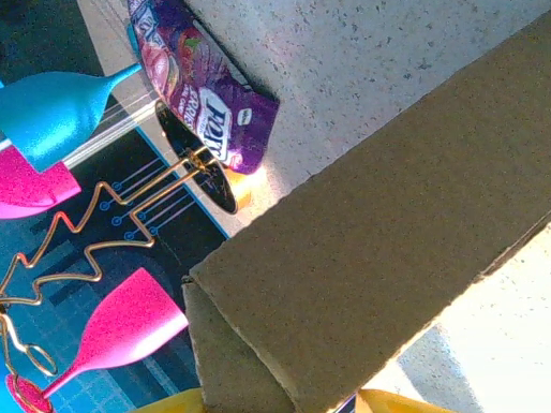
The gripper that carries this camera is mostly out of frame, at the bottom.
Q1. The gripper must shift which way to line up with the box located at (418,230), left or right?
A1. right

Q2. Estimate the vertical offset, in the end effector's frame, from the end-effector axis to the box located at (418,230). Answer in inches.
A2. up: 1.5 in

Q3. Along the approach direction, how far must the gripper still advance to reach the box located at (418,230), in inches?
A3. 0.6 in

